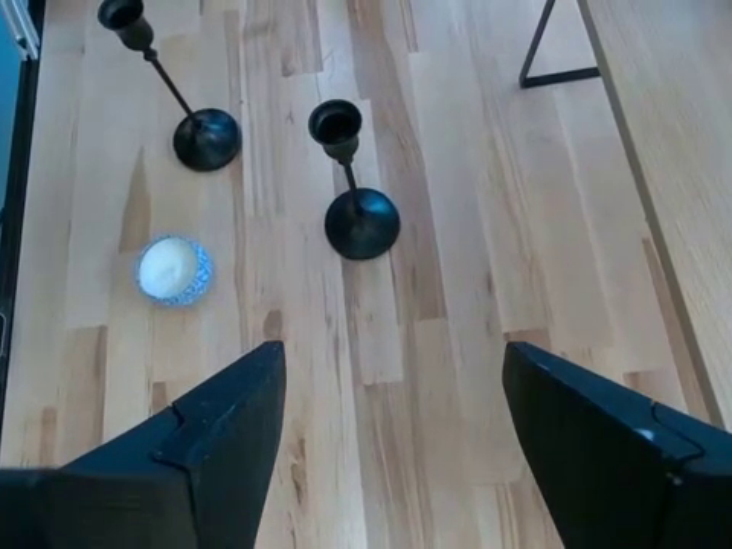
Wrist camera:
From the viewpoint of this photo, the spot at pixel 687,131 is 30.6 cm away.
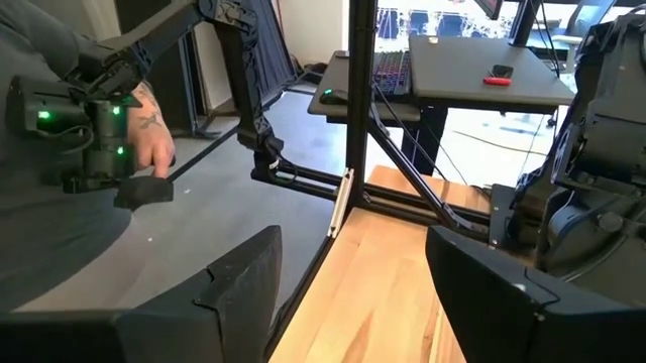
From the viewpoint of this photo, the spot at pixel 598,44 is 40.3 cm away.
